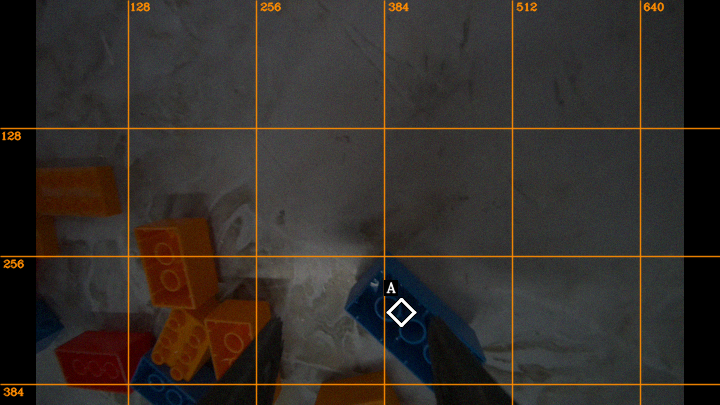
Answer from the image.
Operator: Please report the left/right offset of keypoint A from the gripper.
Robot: right 2.4 centimeters
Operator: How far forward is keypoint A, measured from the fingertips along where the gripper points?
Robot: 1.6 centimeters
